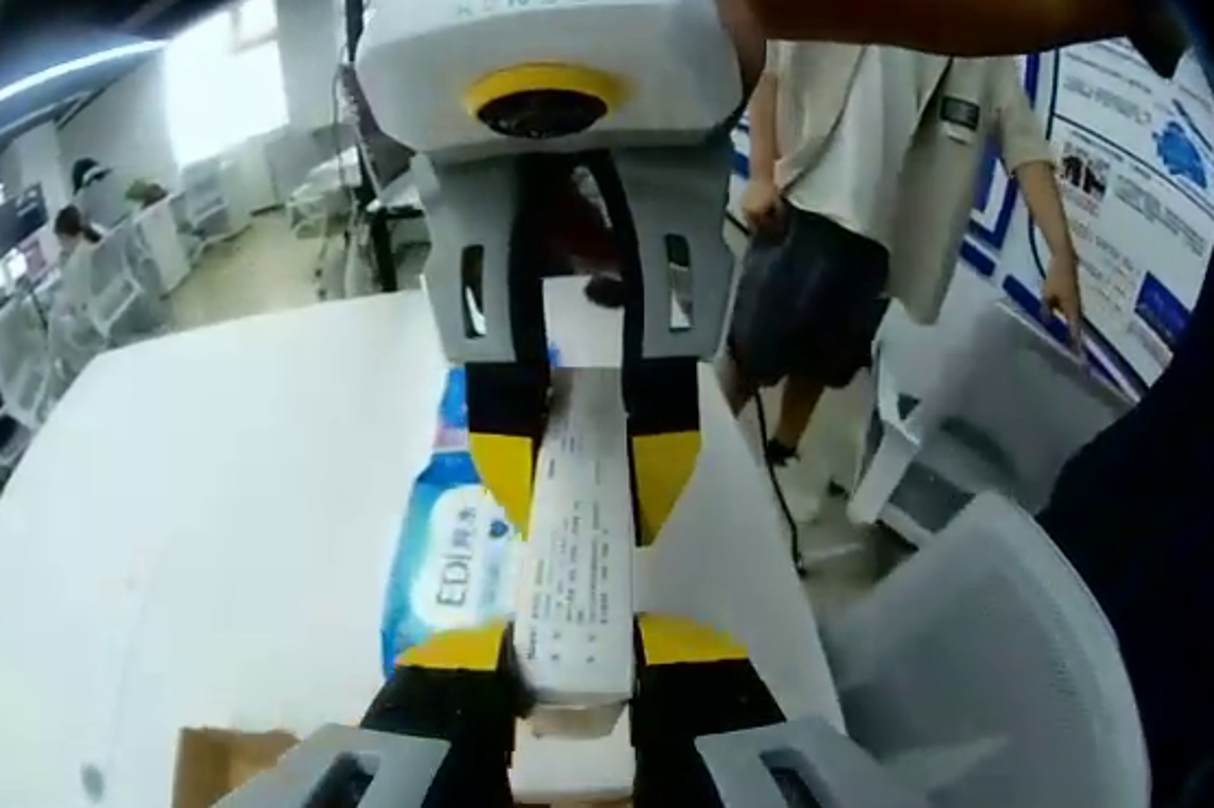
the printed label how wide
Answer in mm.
Just about 29 mm.
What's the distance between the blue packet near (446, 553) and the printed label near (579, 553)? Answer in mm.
roughly 192 mm
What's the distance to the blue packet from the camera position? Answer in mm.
Depth: 282 mm.
